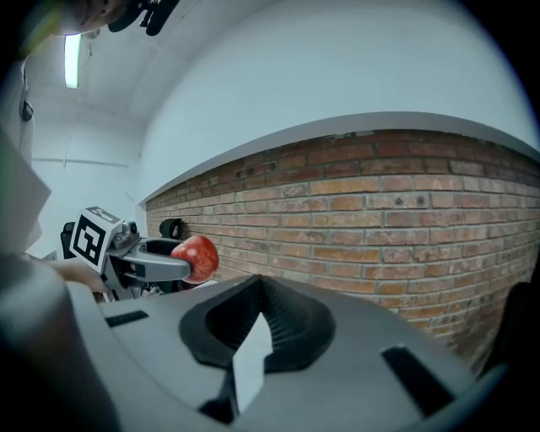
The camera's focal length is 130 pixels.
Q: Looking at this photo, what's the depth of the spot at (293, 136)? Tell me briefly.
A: Somewhere near 37 centimetres.
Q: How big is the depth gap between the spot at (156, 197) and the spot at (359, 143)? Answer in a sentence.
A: I'd say 93 centimetres.
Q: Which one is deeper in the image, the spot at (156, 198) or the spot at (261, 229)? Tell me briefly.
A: The spot at (156, 198), by depth.
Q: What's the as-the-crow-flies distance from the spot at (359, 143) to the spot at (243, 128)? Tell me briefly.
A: Roughly 40 centimetres.
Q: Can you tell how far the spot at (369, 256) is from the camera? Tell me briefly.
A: Approximately 34 centimetres.
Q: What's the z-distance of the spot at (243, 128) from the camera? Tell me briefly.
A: Close to 39 centimetres.
